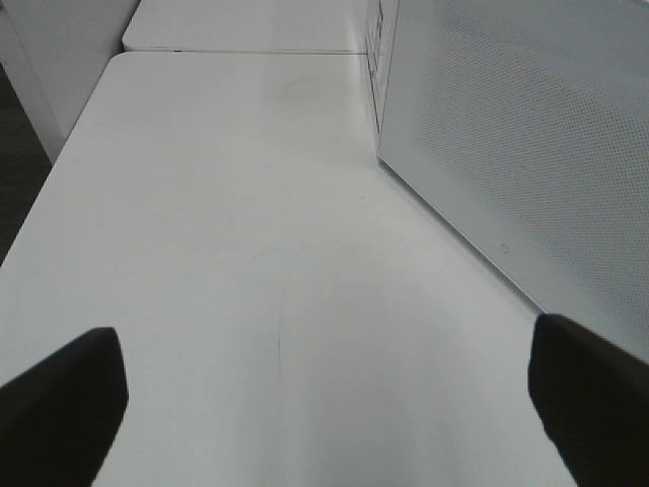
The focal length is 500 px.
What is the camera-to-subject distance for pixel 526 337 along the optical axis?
1.354ft

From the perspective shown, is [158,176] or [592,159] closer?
[592,159]

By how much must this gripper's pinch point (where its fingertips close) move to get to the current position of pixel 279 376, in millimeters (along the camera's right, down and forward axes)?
(-33, 87, 264)

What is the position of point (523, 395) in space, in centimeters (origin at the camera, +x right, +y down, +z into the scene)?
(15.1, 13.0, 37.9)

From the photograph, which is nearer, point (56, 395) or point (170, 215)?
point (56, 395)

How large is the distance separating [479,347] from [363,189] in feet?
0.654

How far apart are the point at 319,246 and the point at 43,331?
24.1 cm

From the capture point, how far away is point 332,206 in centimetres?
50.8

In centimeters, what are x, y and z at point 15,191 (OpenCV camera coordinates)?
(-100.3, -9.9, 165.3)

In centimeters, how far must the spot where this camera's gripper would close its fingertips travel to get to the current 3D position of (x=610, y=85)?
25.9

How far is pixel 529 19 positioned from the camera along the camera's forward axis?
0.318 metres

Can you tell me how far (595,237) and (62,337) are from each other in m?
0.405

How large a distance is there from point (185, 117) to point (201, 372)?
0.334 meters

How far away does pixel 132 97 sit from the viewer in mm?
628

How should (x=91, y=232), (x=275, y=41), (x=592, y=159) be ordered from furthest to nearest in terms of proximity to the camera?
(x=275, y=41) > (x=91, y=232) > (x=592, y=159)

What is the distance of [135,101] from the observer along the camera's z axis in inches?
24.48

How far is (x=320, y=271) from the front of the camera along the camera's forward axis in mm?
453

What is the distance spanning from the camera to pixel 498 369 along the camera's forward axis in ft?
1.288

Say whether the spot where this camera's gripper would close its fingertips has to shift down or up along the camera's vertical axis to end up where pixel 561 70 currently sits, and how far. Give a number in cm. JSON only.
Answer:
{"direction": "up", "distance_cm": 12.5}

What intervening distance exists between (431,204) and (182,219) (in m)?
0.247

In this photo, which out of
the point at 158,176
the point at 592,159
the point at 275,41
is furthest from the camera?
the point at 275,41

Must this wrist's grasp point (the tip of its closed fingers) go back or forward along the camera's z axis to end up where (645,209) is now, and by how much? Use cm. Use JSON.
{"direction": "forward", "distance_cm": 17.8}

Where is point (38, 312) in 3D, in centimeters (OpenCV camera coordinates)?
(-23.6, 7.6, 41.9)

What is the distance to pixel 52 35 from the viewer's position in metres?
0.533

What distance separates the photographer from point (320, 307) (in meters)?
0.427
